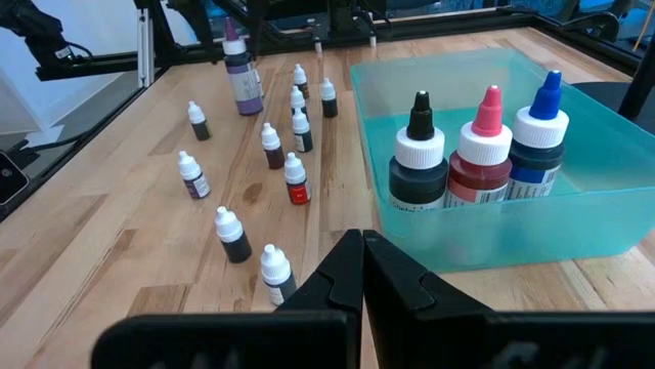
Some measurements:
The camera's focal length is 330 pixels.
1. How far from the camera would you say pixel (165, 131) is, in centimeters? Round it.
It's about 44 centimeters away.
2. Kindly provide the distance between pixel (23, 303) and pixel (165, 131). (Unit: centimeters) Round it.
Roughly 26 centimeters in a straight line.
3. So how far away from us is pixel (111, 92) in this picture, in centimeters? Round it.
Close to 278 centimeters.
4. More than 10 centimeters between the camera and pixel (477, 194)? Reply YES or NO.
YES
